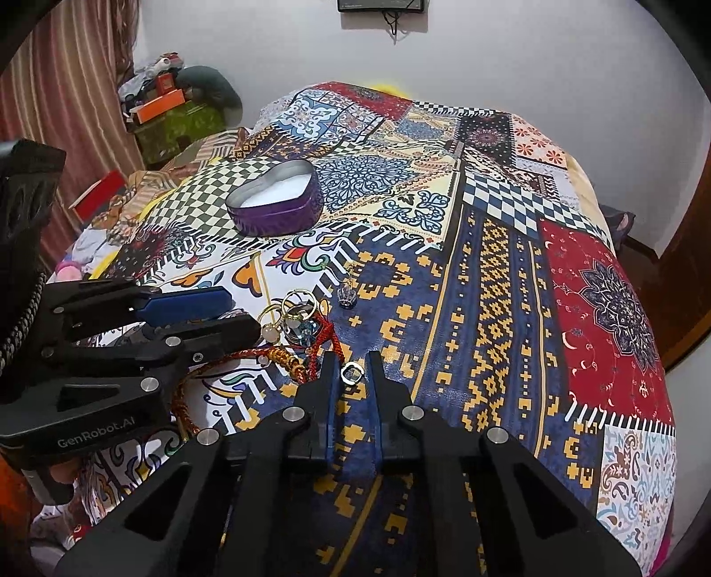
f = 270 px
the spot at (400, 398) distance from viewpoint: 86 mm
the spot at (193, 239) depth: 269 mm
further back: the spot at (367, 479) or the spot at (122, 304): The spot at (122, 304)
the spot at (334, 262) z-depth: 170 mm
depth at the spot at (391, 341): 131 mm
direct distance the spot at (122, 304)–the spot at (248, 376): 85 mm
the spot at (248, 376) depth from viewpoint: 120 mm
the spot at (400, 398) / the spot at (193, 239) distance: 280 mm
